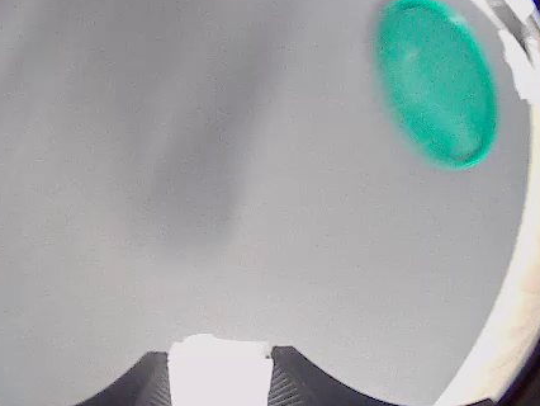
Camera distance of the terminal located at x=218, y=399?
5.3 in
Say whether the surface at x=383, y=327 sits closer to the lens than the surface at x=71, y=220 does.
Nope
From this vantage point, how far off is the lid located at x=437, y=97?
5.4 in
The surface at x=27, y=379 — depth?
4.7 in
I'm wondering how far the terminal located at x=218, y=399 is from the lid located at x=437, y=97.
6.7 in
